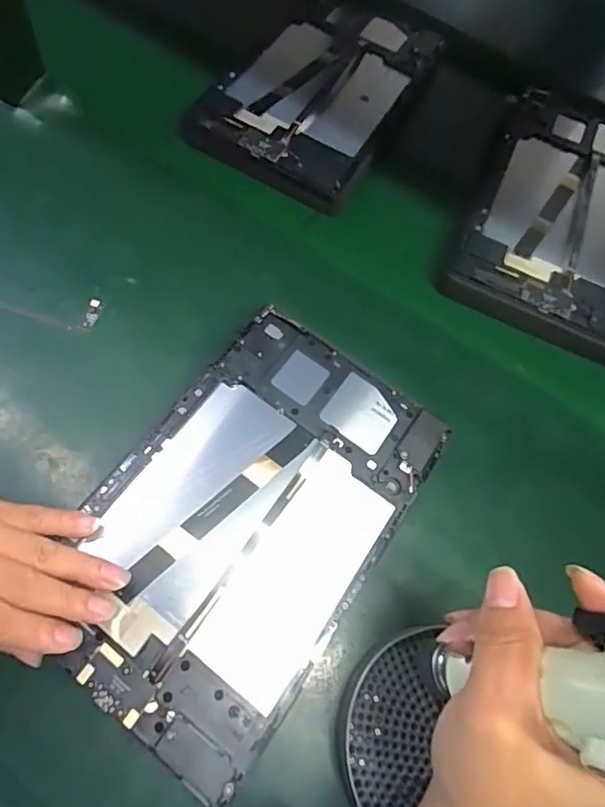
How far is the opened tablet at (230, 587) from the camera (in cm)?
30.4
